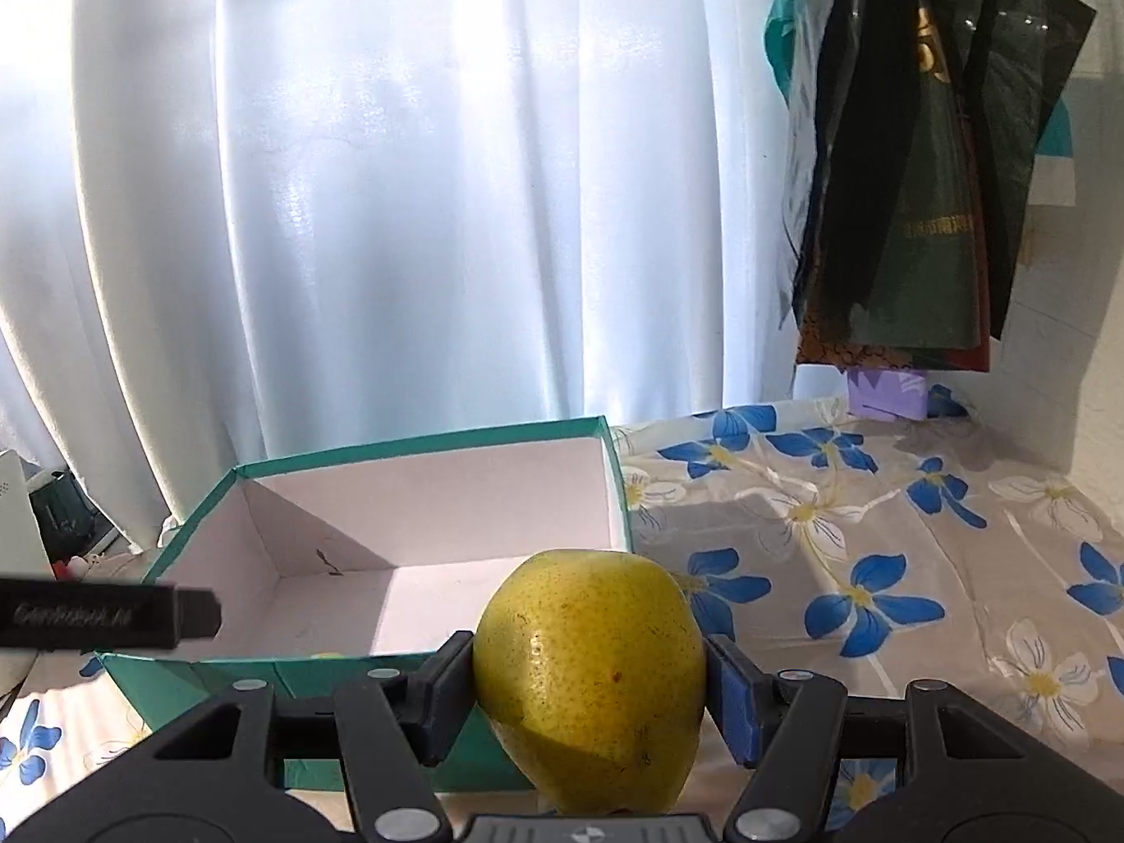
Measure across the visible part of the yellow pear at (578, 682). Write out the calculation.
Real size ≈ 4.6 cm
Opposite edges: (475, 682), (704, 682)
Size in the image = 704 - 475 = 229 px
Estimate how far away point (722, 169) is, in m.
0.524
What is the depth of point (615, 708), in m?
0.106
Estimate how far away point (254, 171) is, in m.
0.435
